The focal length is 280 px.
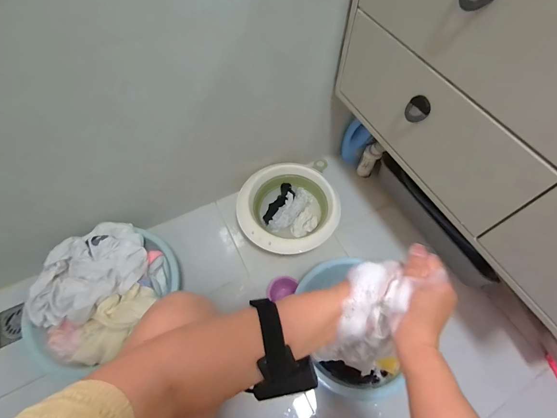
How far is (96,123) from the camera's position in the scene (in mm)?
530

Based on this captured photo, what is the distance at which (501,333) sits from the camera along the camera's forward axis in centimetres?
75.4

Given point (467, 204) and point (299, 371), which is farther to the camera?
point (467, 204)

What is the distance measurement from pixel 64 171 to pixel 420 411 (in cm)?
63.4

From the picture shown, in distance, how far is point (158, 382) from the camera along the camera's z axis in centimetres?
25.0

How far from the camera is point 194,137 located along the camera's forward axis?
2.502ft

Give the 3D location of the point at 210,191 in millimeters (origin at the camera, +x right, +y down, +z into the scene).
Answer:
(-222, -59, 946)

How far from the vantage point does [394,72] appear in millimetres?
562

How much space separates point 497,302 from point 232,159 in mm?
880

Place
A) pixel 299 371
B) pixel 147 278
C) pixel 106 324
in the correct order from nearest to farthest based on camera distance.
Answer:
1. pixel 299 371
2. pixel 106 324
3. pixel 147 278

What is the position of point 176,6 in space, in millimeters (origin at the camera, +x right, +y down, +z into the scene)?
(-176, -352, 493)

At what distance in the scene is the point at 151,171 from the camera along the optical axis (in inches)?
28.96

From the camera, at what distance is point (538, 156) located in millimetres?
384

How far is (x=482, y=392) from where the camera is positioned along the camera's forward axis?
2.506 feet

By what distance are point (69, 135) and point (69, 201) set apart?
0.164 meters

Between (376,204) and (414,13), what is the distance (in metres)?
0.630

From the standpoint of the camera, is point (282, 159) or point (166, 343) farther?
point (282, 159)

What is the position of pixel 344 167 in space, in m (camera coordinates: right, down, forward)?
(0.248, -0.154, 1.041)

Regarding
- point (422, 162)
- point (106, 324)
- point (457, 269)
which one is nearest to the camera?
point (422, 162)

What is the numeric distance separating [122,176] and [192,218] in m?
0.311

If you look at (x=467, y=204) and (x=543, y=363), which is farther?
(x=543, y=363)

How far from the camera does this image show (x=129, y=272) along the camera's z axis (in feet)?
2.205

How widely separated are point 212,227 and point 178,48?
0.560m
